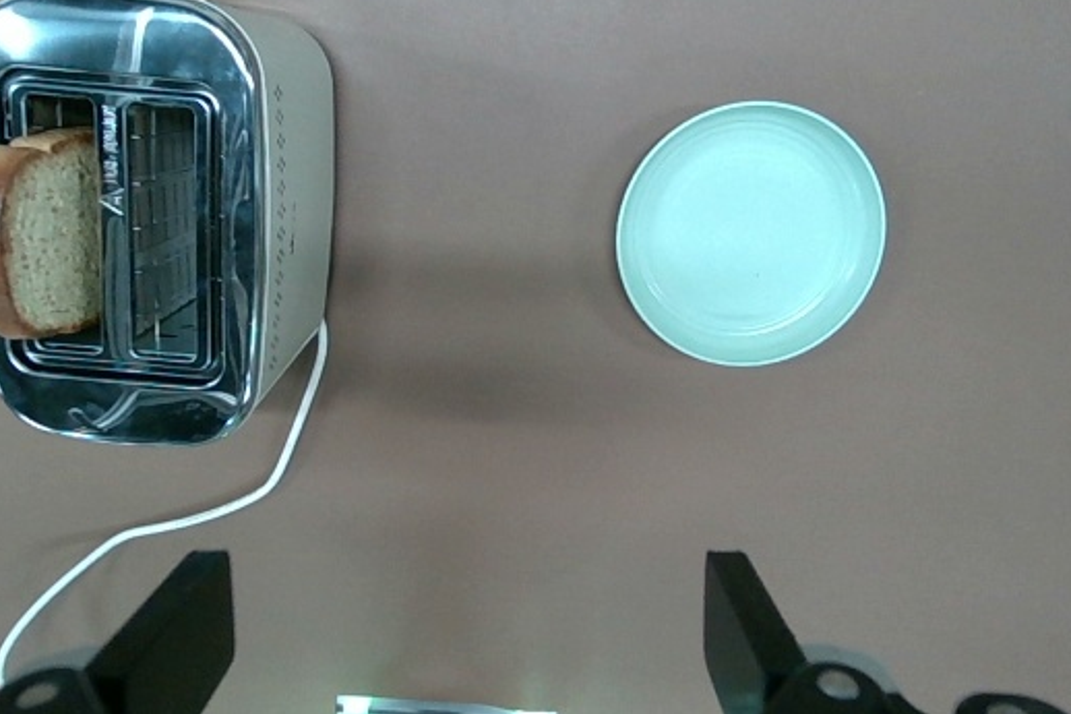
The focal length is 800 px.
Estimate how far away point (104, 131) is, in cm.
41.2
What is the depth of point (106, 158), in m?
0.415
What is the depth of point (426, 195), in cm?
60.5
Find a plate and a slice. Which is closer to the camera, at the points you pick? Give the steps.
Plate: pixel (753, 212), depth ~ 60.2 cm
Slice: pixel (32, 193), depth ~ 39.5 cm
Depths: 39.5 < 60.2
Closer: slice
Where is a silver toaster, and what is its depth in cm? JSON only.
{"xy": [207, 98], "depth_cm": 41.0}
